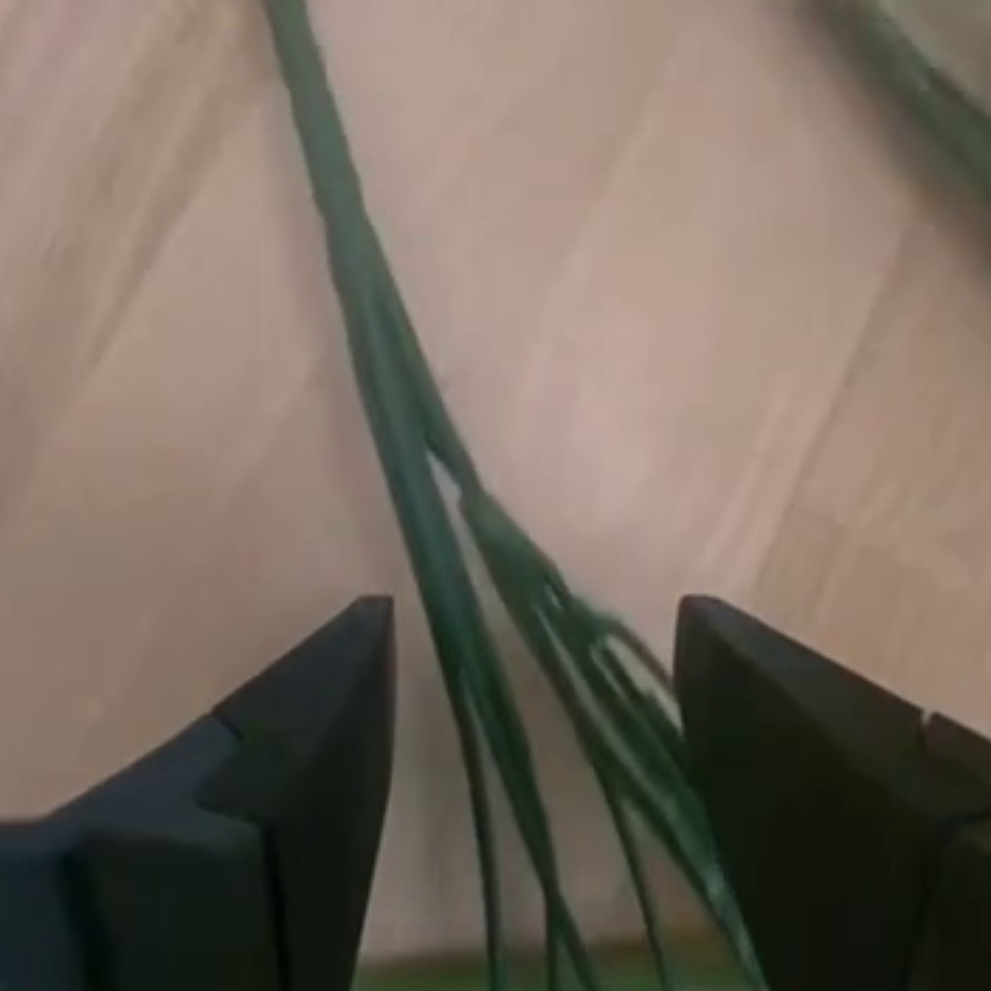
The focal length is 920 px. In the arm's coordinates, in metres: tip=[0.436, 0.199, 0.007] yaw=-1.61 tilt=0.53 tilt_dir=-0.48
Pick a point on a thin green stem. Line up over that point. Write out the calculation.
Thin green stem: at (415, 508)
Spot straight below the gripper: (510, 654)
Offset right in the picture: about -0.013 m
Offset up in the picture: about 0.018 m
Picture right, in the arm's axes = (cos(yaw), sin(yaw)) = (cos(-1.61), sin(-1.61)) = (-0.039, -0.999)
Picture up, in the arm's axes = (-sin(yaw), cos(yaw)) = (0.999, -0.039)
Move = offset right * picture right + offset up * picture up = -0.013 * (-0.039, -0.999) + 0.018 * (0.999, -0.039) = (0.018, 0.012) m
Target = tip + move = (0.436, 0.199) + (0.018, 0.012) = (0.454, 0.211) m
Distance to move = sqrt(0.018^2 + 0.012^2) = 0.022 m
Lined up to begin with (within 0.02 m)? 0.022 >= 0.02, so no
